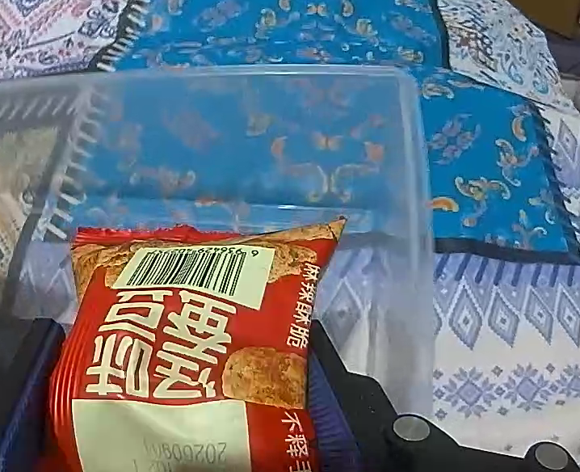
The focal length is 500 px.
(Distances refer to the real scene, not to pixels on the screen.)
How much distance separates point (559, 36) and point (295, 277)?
1.19 m

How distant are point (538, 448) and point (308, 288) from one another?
5.9cm

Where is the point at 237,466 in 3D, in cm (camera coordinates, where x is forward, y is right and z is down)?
(8.4, -0.8, 4.2)

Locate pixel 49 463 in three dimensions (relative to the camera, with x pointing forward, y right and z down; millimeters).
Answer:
(84, -45, 46)

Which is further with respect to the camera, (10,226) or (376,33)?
(376,33)

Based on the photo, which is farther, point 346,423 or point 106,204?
point 106,204

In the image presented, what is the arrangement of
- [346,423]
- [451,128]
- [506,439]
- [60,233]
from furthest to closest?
1. [451,128]
2. [60,233]
3. [506,439]
4. [346,423]

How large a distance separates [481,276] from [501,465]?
5.29 inches

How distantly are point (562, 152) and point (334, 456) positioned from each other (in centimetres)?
23.7

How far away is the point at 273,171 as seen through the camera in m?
0.22

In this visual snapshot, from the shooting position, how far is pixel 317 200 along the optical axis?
21.6cm

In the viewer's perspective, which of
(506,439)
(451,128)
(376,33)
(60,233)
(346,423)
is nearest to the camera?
(346,423)

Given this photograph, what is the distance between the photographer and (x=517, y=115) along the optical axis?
0.26 metres

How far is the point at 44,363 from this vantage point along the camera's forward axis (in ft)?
0.29

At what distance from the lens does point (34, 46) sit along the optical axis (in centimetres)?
30.4

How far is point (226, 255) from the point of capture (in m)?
0.11

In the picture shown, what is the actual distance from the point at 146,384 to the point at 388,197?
0.15 meters

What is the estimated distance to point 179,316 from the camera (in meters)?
0.10

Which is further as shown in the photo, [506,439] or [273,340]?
[506,439]

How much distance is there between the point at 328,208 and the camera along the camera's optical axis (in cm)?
21.4

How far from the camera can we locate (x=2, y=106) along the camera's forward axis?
0.852 ft

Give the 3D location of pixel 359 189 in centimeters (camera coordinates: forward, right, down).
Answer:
(21.7, 3.0, -2.0)

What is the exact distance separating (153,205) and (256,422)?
15.0 cm
